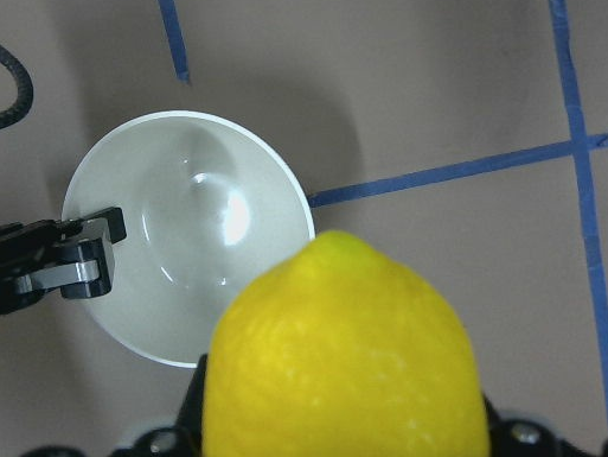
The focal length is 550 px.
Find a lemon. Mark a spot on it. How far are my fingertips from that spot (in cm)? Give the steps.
Where the fingertips would meet: at (326, 380), depth ≈ 16.0 cm
Lemon: at (343, 365), depth ≈ 9.9 cm
Ahead = object depth − fingertip depth = 9.9 − 16.0 = -6.1 cm
Right of the fingertips ≈ -0.1 cm
Down from the fingertips ≈ -2.5 cm
Straight-line distance = √(ahead² + right² + down²) = √((-6.1)² + (-0.1)² + (-2.5)²) = 6.6 cm
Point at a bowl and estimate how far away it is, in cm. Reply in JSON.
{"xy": [216, 210], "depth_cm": 38.4}
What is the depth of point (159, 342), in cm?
33.7
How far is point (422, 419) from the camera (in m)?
0.098
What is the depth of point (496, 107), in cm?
36.0
